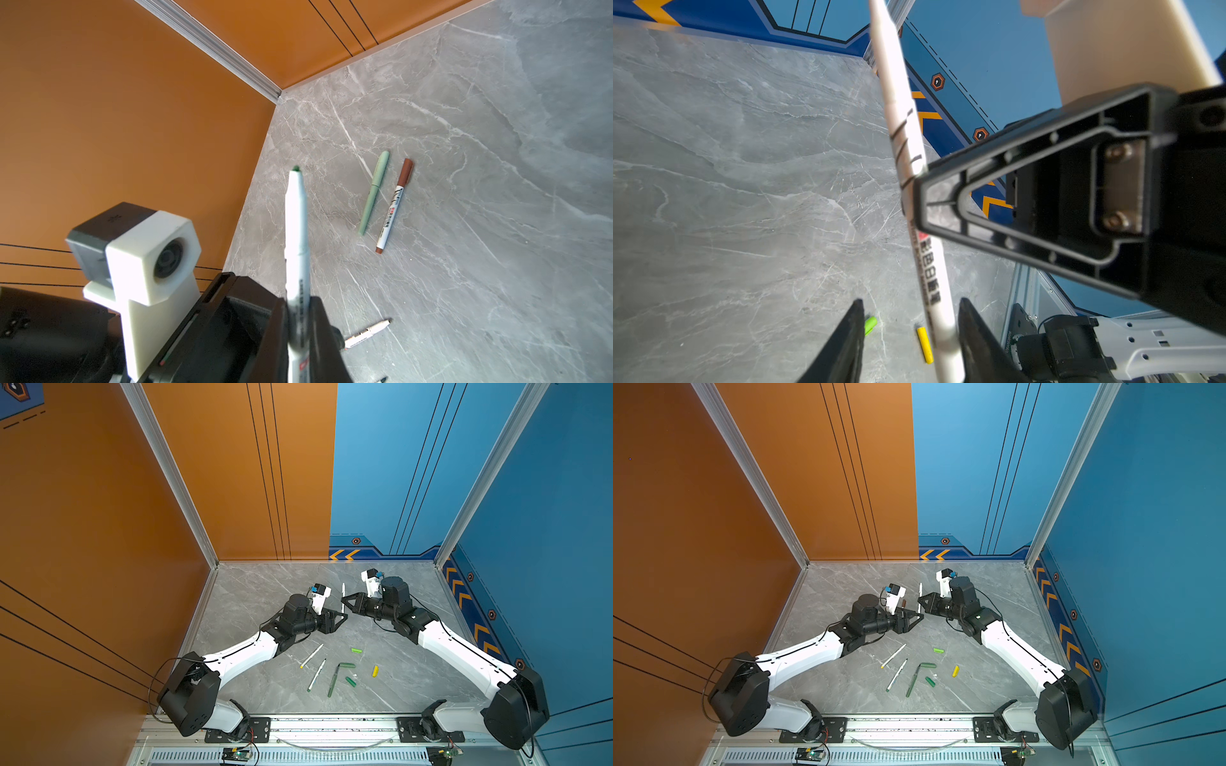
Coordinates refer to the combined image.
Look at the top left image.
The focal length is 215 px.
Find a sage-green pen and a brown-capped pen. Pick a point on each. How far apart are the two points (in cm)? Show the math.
Sage-green pen: pixel (374, 194), depth ~ 35.3 cm
Brown-capped pen: pixel (395, 205), depth ~ 32.2 cm
Gap in the image plane ~ 2.5 cm
Depth gap = 35.3 - 32.2 = 3.1 cm
Straight-line distance = sqrt(gap in the image plane**2 + depth gap**2) = sqrt(2.5**2 + 3.1**2) = 4.0 cm
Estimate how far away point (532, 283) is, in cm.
20.7
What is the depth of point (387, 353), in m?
0.277
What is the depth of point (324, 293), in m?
0.372
